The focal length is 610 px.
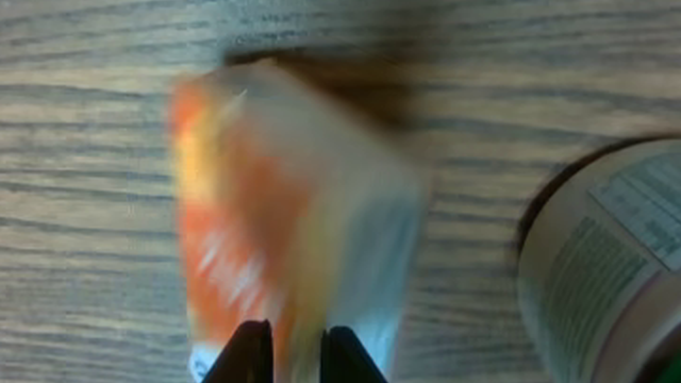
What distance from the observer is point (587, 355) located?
0.117 metres

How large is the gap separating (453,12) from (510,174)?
0.041 meters

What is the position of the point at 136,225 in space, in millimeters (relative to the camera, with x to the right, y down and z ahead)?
(-52, 8, 154)

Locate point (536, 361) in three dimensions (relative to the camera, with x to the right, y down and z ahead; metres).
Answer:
(0.050, 0.043, 0.166)

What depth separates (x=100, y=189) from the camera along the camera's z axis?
150 mm

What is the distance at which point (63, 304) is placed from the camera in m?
0.162

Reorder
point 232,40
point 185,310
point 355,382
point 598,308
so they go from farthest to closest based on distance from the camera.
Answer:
1. point 185,310
2. point 232,40
3. point 598,308
4. point 355,382

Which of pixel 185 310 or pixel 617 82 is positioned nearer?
pixel 617 82

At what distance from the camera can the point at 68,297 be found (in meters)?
0.161

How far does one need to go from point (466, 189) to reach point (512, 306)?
1.34 inches

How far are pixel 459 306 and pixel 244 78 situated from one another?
7.9 centimetres

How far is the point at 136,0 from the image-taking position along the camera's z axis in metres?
0.134

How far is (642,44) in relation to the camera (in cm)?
13.7

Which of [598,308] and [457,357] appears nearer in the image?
[598,308]

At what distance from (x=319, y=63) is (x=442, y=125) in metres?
0.032

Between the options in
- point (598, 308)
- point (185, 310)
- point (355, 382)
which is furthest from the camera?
point (185, 310)

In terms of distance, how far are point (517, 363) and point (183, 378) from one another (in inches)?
3.50

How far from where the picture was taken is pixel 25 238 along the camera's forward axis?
0.510 ft

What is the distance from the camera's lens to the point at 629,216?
0.123 metres

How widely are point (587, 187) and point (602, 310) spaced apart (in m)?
0.032

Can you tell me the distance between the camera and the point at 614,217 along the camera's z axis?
0.126 metres

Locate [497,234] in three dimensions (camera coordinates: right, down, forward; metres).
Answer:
(0.038, 0.010, 0.154)

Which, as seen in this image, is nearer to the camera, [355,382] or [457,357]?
[355,382]
